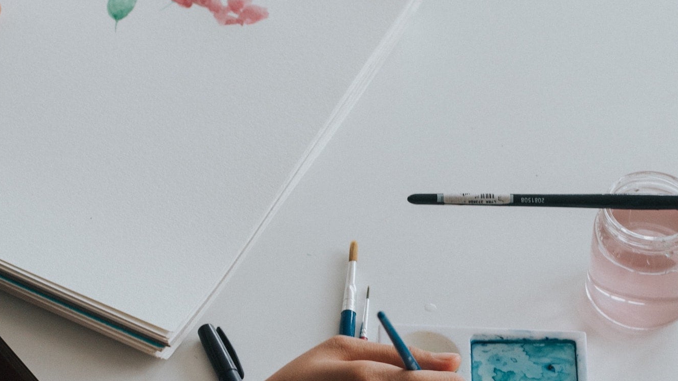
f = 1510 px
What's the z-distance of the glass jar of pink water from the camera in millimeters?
About 840 millimeters.

